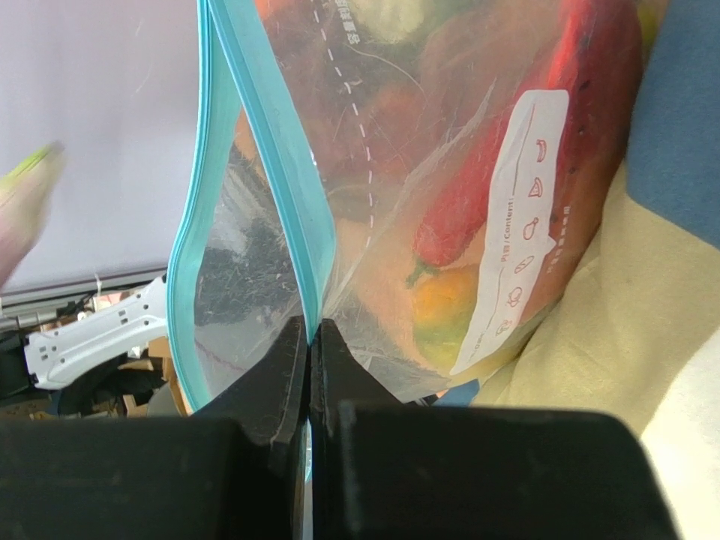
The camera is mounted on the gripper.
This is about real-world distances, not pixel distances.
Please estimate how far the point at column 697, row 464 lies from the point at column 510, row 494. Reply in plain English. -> About 17.3cm, straight-line.
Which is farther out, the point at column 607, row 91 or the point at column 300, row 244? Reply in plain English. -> Looks like the point at column 607, row 91.
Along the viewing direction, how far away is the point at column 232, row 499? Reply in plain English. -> Close to 3.7cm.
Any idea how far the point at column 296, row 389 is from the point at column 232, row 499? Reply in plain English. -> That's roughly 5.3cm.
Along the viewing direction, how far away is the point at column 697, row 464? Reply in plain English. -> Its depth is about 16.6cm.
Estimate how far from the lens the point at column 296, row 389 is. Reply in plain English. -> Roughly 8.9cm from the viewpoint.
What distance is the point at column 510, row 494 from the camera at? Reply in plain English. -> The camera is 3.2cm from the point at column 510, row 494.
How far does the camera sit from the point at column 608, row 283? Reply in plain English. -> It's roughly 20.6cm from the lens.
